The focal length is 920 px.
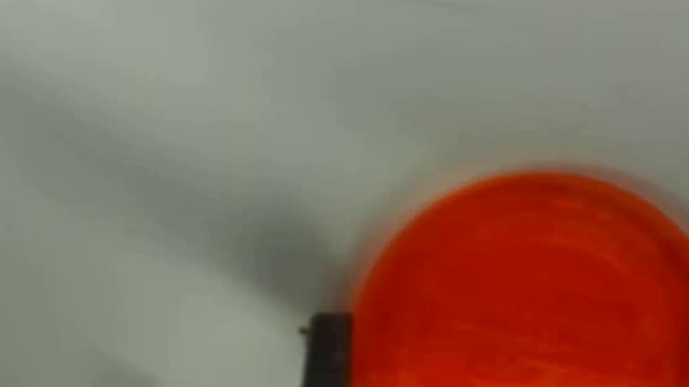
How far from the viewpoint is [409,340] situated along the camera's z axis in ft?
0.53

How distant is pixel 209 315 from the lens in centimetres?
17.0

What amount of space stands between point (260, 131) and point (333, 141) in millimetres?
13

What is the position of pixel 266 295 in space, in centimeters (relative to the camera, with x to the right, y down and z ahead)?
(-1.4, 1.9, 16.9)

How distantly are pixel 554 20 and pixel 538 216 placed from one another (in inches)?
1.31

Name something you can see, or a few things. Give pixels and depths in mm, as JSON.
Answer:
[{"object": "orange disc", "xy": [539, 291], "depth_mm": 159}]

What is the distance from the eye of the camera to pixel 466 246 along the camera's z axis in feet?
0.52

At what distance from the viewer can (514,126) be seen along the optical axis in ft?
0.53

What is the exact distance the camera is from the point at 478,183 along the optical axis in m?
0.16

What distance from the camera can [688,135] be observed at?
16.0cm

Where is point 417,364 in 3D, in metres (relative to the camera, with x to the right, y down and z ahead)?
(0.013, 0.030, 0.161)

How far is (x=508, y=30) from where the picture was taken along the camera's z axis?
0.16 metres

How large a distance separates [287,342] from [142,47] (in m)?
0.06

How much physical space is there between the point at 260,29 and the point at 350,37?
16mm

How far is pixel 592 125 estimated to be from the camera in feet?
0.53
